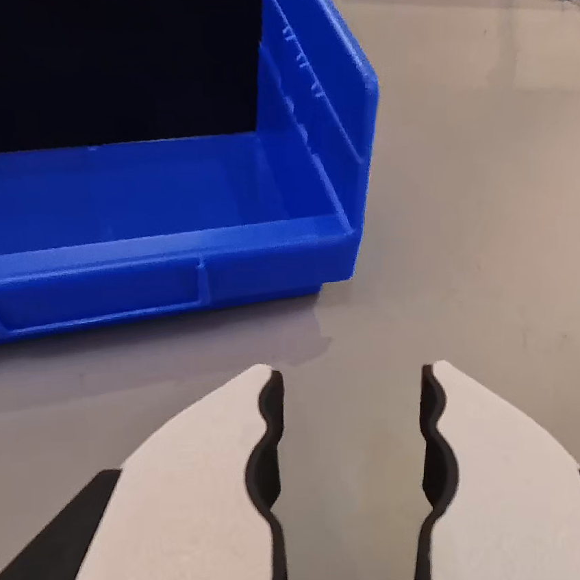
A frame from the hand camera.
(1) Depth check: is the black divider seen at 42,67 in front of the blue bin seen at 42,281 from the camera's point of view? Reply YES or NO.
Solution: NO.
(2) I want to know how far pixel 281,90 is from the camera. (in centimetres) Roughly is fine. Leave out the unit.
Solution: 30
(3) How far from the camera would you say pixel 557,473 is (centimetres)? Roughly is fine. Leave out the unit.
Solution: 8
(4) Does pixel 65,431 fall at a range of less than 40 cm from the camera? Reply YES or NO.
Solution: YES.
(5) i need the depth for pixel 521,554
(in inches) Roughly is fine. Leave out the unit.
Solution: 3
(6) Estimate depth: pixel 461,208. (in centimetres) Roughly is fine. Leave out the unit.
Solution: 33
